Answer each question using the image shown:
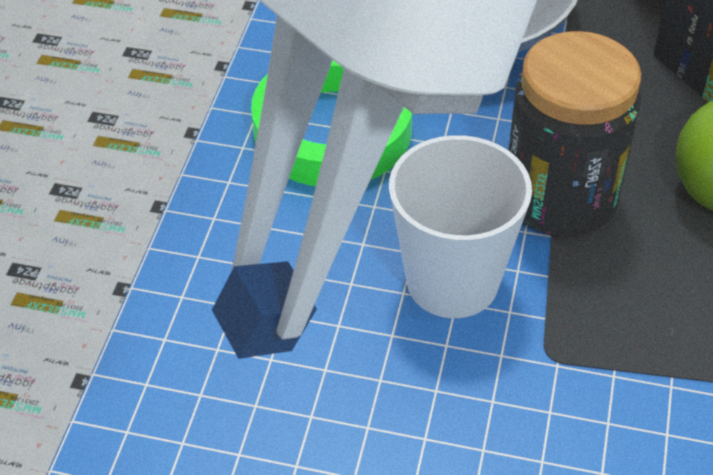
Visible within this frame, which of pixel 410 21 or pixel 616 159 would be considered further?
pixel 616 159

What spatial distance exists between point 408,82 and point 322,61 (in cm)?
6.7

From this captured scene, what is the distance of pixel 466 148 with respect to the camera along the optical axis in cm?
73.6

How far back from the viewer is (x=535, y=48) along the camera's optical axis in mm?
740

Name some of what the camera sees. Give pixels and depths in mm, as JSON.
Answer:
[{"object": "cup", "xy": [457, 205], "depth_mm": 764}]

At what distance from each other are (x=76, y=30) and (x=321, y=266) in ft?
6.208

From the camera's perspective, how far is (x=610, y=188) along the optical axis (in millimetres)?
766

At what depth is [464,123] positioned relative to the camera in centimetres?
86.3

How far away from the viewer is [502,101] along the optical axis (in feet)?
2.878

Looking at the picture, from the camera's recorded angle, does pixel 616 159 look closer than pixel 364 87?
No

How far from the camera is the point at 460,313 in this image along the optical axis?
751 mm

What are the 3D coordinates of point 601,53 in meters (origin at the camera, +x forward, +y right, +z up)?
(0.737, 0.143, 0.108)

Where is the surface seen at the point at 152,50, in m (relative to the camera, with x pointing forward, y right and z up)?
(2.141, -0.345, 0.316)

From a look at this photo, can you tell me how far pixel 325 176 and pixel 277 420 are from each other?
367 mm

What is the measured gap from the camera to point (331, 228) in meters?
0.372

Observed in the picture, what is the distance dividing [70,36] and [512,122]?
1546mm

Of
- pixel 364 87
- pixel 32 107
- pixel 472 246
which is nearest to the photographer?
pixel 364 87

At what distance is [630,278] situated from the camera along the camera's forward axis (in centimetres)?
77.2
